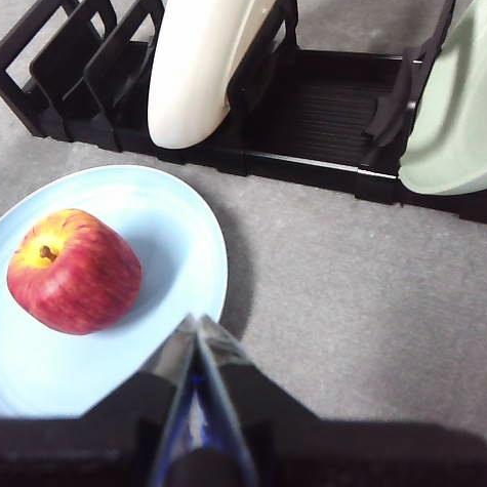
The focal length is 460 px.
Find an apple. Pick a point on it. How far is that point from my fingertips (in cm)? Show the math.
Where the fingertips would meet: pixel (196, 328), depth ≈ 13.4 cm
Apple: pixel (75, 271), depth ≈ 24.8 cm
Ahead = object depth − fingertip depth = 24.8 − 13.4 = 11.4 cm
Right of the fingertips ≈ -6.5 cm
Down from the fingertips ≈ -0.9 cm
Distance = √(ahead² + right² + down²) = √(11.4² + (-6.5)² + (-0.9)²) = 13.2 cm
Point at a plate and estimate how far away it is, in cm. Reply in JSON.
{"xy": [167, 220], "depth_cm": 32.5}
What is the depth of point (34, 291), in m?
0.251
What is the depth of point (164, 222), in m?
0.326
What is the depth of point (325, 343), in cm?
25.7
